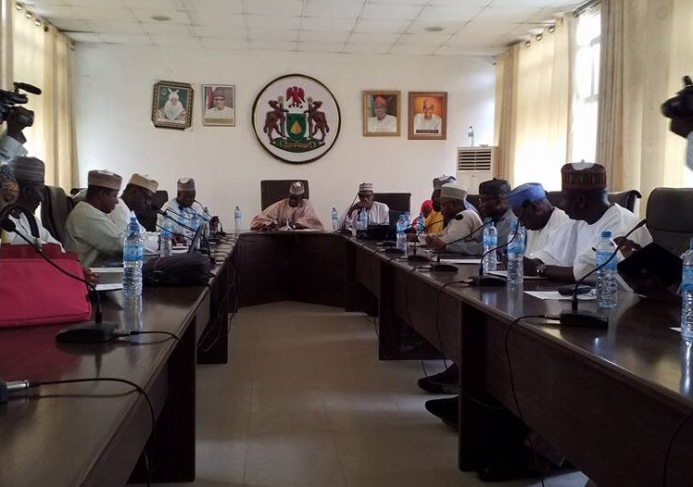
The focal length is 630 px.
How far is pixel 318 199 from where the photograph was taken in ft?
24.2

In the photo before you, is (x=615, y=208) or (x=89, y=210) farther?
(x=89, y=210)

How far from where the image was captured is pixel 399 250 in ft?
12.6

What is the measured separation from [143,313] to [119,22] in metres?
5.20

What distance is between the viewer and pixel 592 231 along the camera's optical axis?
2.78 m

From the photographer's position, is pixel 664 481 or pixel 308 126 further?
pixel 308 126

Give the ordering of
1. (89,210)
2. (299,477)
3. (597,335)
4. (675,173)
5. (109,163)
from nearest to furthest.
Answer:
(597,335) < (299,477) < (89,210) < (675,173) < (109,163)

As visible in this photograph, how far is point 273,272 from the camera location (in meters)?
5.82

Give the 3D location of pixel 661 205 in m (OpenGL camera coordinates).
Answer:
(1.34, 0.16, -2.70)

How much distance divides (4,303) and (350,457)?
1.41m

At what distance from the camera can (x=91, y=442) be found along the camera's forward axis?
30.4 inches

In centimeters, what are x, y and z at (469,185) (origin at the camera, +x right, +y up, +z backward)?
(140, 66, -720)

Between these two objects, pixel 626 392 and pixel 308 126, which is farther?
pixel 308 126

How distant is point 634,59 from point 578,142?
107 cm

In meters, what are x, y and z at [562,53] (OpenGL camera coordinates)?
(2.03, 1.79, -5.88)

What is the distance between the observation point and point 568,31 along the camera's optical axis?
5718mm

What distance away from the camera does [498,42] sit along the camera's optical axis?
6.74 meters

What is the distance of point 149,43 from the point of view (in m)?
6.81

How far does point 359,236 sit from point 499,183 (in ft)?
5.59

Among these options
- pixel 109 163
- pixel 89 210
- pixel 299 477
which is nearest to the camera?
pixel 299 477

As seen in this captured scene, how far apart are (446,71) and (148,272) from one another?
595cm

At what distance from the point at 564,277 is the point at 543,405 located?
895mm

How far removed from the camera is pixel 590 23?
559 centimetres
